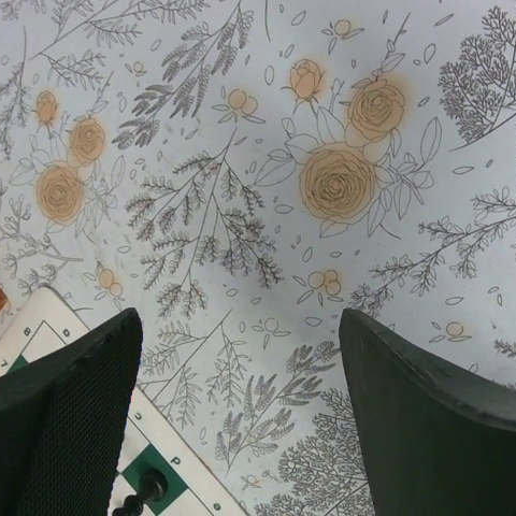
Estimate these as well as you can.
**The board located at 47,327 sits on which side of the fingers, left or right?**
left

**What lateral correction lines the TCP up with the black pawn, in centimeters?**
left 5.8 cm

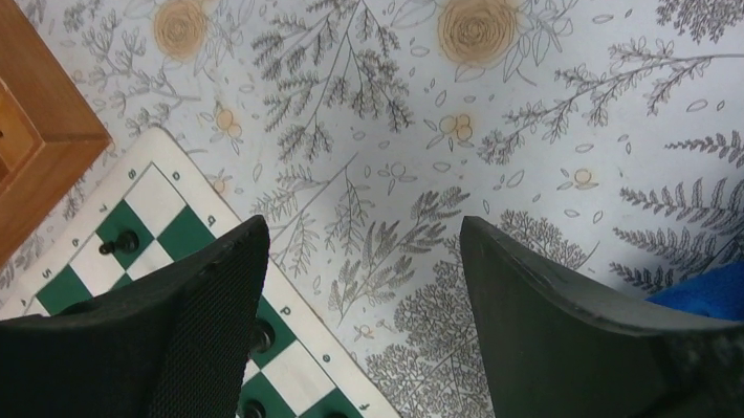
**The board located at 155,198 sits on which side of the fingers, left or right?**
left

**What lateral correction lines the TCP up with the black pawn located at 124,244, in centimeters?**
left 16.4 cm

